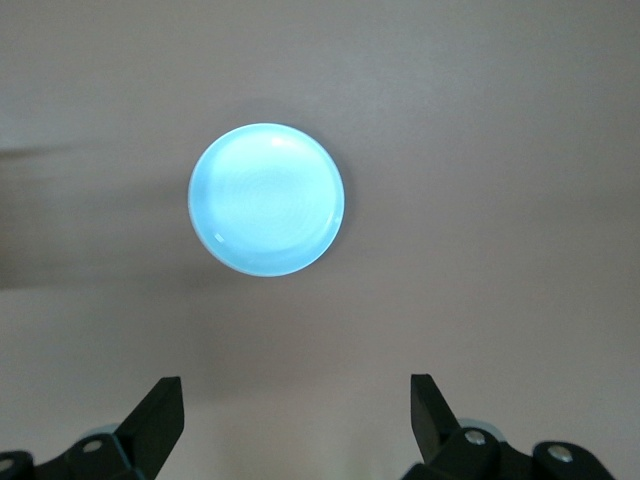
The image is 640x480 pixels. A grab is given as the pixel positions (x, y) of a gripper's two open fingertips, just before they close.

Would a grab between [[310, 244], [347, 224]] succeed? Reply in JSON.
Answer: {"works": false, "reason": "slips"}

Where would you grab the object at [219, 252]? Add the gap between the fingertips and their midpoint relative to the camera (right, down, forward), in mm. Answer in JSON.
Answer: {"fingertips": [[315, 232], [337, 245]], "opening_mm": 34, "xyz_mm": [5, -3, 494]}

